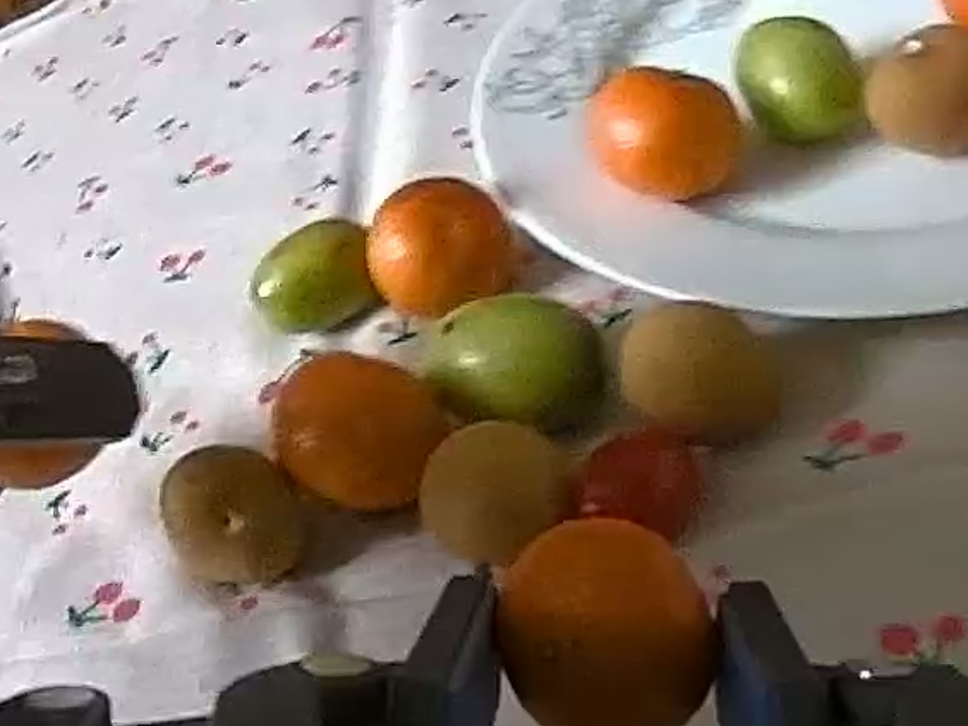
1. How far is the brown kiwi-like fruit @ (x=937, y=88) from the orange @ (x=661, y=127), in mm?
60 mm
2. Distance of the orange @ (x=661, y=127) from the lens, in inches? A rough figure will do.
11 in
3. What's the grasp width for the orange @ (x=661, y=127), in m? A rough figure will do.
0.03 m
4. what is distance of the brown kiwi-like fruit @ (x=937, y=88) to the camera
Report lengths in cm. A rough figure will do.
26 cm
